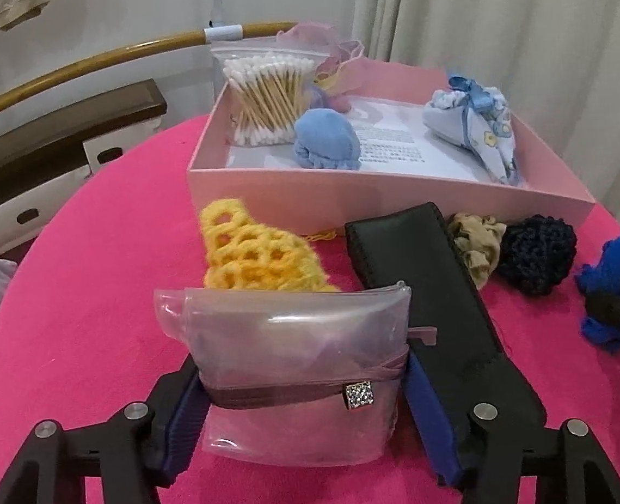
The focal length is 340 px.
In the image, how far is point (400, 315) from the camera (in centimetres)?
9.8

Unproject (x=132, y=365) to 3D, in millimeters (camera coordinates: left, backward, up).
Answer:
(89, -147, -57)

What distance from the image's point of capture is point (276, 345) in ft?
0.30

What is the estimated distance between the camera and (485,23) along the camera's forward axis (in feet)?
2.79

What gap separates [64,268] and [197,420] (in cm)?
16.5

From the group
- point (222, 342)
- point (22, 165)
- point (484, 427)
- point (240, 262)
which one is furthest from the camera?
point (22, 165)

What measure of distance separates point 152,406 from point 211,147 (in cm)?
17.0

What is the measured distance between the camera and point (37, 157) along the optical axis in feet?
2.75

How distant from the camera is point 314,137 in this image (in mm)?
217

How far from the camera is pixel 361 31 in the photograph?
1.35 metres

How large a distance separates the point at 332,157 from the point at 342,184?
0.04m

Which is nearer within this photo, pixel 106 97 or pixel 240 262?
pixel 240 262

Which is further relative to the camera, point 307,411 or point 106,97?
point 106,97

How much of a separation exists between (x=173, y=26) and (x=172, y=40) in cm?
36.6

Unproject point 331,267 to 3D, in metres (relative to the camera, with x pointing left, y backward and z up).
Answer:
(-0.012, -0.194, -0.009)

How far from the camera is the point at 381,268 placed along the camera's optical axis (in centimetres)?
16.4

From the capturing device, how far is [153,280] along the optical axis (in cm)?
18.2

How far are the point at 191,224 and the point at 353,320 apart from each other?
0.15m

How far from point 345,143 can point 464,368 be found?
0.16 meters

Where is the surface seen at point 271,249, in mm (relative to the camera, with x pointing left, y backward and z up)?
(16, -142, 1)

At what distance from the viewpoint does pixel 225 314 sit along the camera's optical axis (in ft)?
0.30

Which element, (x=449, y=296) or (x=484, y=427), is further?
(x=449, y=296)

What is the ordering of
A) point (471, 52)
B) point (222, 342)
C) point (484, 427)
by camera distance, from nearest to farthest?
point (484, 427) → point (222, 342) → point (471, 52)
